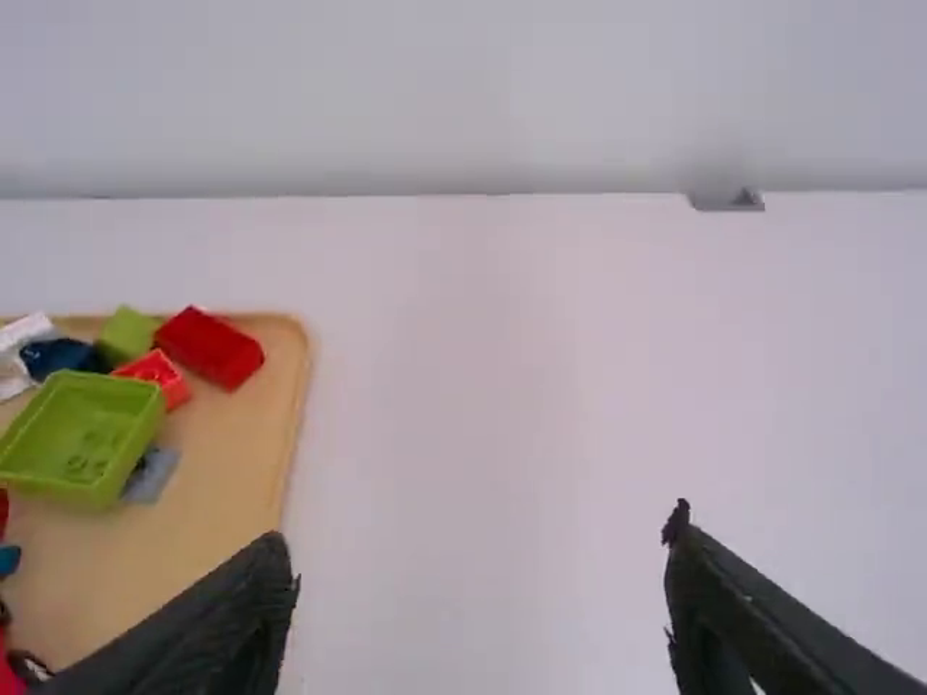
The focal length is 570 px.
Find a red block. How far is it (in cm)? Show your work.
Pixel: (200, 340)
Edges: (165, 321), (252, 371)
Apparent size = √((252 - 165)² + (371 - 321)²) = 100 px
True size ≈ 6.6 cm
Depth = focal length × true size / apparent size = 570 × 6.6 / 100 = 37.6 cm
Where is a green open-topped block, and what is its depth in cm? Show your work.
Pixel: (76, 442)
Edges: (15, 420), (143, 450)
Apparent size = √((143 - 15)² + (450 - 420)²) = 131 px
True size ≈ 6.5 cm
Depth = focal length × true size / apparent size = 570 × 6.5 / 131 = 28.3 cm
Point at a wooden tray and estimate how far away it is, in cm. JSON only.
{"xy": [94, 572], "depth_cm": 28.1}
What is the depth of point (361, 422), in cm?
34.8
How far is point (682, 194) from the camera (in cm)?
52.5
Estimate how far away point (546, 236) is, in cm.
47.7
